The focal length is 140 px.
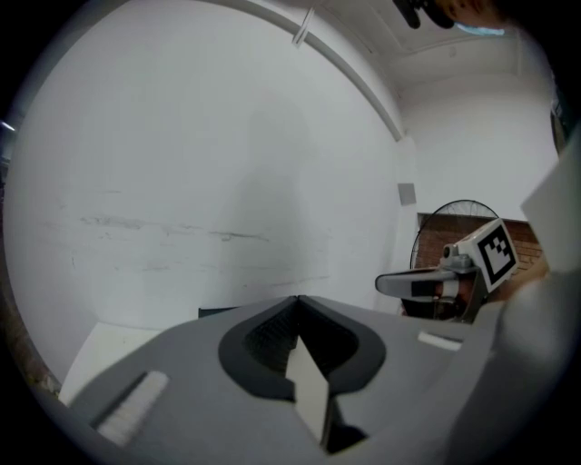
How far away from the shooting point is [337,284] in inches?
23.70

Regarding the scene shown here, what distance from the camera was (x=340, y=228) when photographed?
57.1 centimetres

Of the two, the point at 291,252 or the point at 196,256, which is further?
the point at 291,252

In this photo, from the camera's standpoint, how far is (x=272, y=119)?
13.65 inches

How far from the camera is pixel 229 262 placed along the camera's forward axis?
32.9 cm

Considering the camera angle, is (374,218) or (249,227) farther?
(374,218)

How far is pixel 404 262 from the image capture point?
3.377 feet

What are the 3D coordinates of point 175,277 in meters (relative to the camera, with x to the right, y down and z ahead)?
(-0.273, 0.108, 0.256)

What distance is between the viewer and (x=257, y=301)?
0.382 meters

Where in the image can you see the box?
(219, 311)

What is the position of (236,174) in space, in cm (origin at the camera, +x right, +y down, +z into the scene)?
(-14.0, -14.3, 31.6)

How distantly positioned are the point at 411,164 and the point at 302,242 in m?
1.333

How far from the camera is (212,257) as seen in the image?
305 millimetres

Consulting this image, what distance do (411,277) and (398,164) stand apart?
1404 mm

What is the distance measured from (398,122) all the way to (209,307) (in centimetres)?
188.2

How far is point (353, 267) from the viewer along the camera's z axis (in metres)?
0.668

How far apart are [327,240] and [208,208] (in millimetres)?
420

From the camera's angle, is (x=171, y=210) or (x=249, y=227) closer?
(x=171, y=210)
